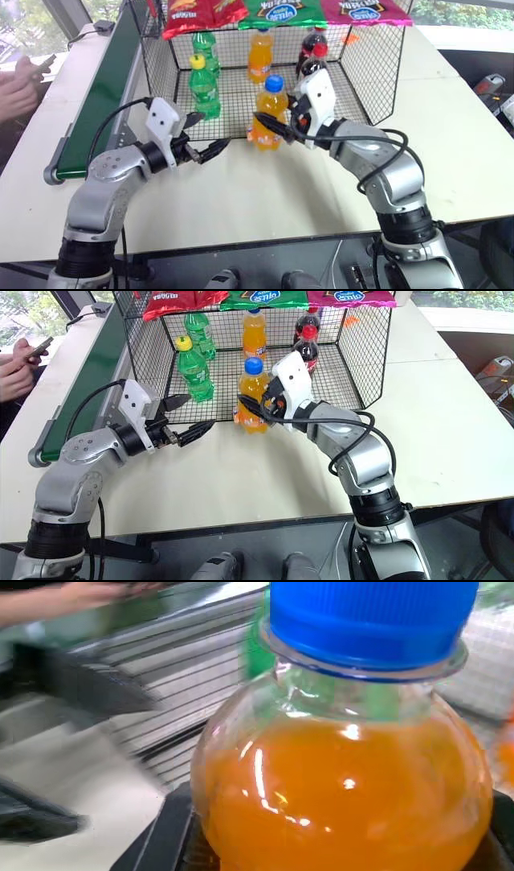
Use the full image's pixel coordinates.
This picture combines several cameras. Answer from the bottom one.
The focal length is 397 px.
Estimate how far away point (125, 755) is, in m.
0.336
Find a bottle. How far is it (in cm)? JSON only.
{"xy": [340, 807], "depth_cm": 6.1}
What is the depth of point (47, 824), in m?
0.125
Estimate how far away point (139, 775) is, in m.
0.316
